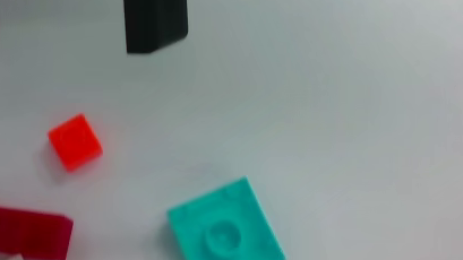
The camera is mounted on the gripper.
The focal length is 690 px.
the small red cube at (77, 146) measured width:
15 mm
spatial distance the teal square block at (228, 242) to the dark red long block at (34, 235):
68 mm
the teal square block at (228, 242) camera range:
244 mm
